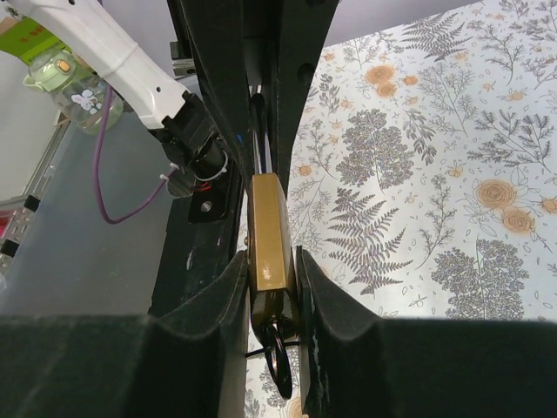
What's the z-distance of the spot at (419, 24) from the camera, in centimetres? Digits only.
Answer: 59.3
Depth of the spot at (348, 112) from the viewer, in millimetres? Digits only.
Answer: 546
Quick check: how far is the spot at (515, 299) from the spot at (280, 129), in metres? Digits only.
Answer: 0.317
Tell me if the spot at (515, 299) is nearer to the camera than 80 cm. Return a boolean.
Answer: true
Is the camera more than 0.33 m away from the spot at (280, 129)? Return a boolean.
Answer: false
